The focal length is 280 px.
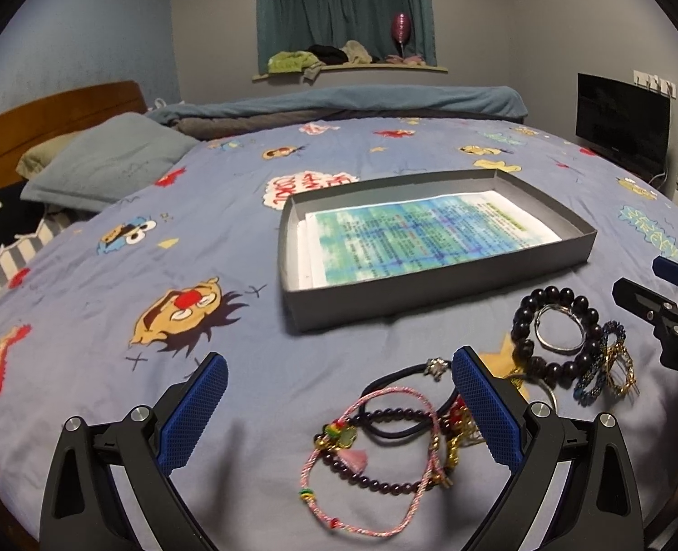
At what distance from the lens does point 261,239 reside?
1.010ft

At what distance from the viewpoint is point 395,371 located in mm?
155

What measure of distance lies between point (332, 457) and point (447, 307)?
0.127 meters

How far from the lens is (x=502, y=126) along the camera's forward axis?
0.865 m

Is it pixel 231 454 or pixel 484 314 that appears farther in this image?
pixel 484 314

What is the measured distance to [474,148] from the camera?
22.61 inches

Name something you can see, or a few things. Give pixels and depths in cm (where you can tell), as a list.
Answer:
- black hair tie [398, 373]
- dark bead bracelet [373, 475]
- pink cord bracelet [418, 497]
- blue cartoon-print cover [114, 293]: 24.6 cm
- shallow grey box [432, 289]: 18.2 cm
- large black bead bracelet [554, 334]

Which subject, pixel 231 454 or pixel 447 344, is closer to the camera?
pixel 231 454

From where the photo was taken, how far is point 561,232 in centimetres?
23.6

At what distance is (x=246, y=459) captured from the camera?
117mm

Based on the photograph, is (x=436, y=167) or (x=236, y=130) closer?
(x=436, y=167)

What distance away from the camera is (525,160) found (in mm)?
489

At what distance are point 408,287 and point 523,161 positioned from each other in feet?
1.758

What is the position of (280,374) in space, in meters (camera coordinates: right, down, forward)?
(-0.036, 0.060, 0.160)

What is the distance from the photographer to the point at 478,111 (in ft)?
3.272

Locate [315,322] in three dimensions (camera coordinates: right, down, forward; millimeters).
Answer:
(-16, 32, 186)

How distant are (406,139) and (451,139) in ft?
0.426

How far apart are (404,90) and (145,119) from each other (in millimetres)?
1139
